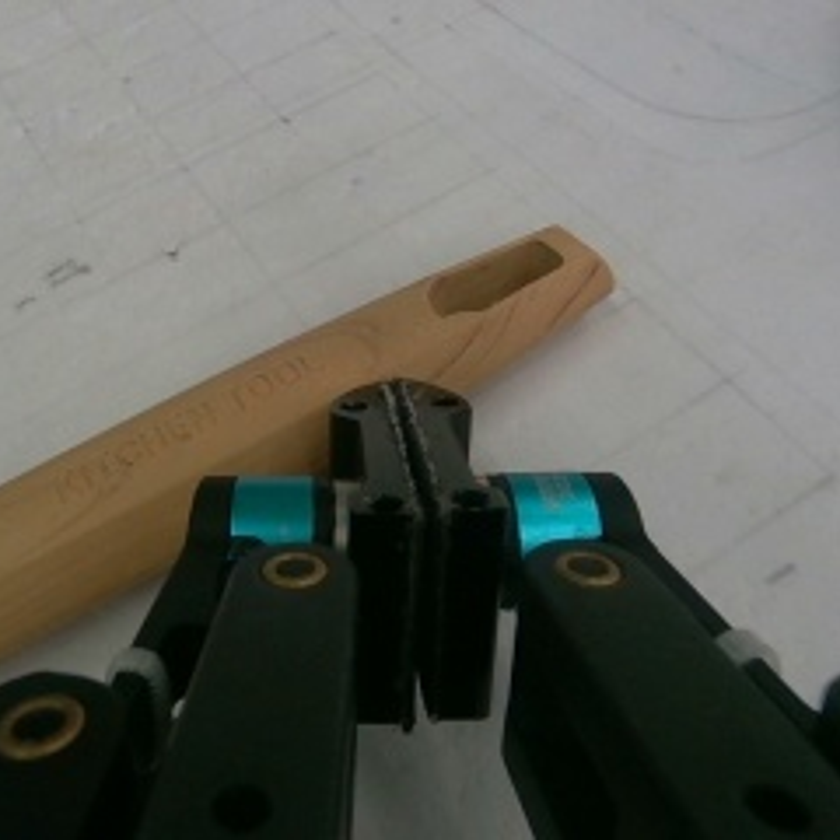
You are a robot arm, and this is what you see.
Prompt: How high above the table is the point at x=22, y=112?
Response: It's 0 millimeters up.

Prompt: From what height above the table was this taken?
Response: It's 102 millimeters up.

